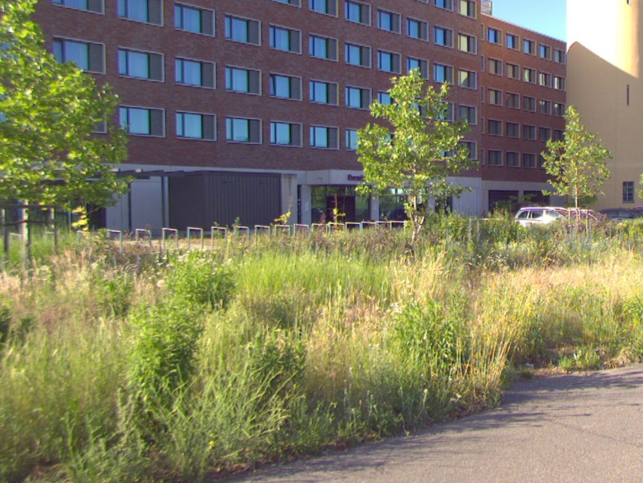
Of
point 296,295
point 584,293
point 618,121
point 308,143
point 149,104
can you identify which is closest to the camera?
point 296,295

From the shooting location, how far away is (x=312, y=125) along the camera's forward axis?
4581cm

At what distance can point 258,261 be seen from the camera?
883cm

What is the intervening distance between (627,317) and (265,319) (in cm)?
474

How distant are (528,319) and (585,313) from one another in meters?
2.01

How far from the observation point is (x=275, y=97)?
43513mm

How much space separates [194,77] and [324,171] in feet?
32.1

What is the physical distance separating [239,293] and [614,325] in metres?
4.50

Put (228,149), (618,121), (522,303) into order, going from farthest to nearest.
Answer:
(618,121) > (228,149) > (522,303)

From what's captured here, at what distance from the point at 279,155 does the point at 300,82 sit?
5099 millimetres

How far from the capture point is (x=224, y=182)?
32.9 m

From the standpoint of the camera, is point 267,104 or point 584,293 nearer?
point 584,293

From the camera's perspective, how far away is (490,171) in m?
65.2

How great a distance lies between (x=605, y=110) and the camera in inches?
2228

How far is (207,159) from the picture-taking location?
1598 inches

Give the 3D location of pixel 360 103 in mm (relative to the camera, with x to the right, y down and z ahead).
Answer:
(2944, -9748, 48534)

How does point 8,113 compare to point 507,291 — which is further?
point 8,113

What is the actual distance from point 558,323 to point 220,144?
115ft

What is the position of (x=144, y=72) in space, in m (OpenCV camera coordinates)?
(-9.63, -9.01, 38.03)

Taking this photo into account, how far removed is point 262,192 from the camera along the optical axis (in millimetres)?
34301

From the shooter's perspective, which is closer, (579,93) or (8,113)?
(8,113)

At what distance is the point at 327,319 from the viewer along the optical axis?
6.70 meters

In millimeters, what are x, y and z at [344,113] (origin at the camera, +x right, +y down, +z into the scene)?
(1737, -8798, 47293)
